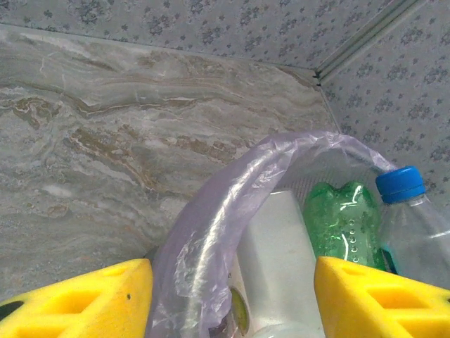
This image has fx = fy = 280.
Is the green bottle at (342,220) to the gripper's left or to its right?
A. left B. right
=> B
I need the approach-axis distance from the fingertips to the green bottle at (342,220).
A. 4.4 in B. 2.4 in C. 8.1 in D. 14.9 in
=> A
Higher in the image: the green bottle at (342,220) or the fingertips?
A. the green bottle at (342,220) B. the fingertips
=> A
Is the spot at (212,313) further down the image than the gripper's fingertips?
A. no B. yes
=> B
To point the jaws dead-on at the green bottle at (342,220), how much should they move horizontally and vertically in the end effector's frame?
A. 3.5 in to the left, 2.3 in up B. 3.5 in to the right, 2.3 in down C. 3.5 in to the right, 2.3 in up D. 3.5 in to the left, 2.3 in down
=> B
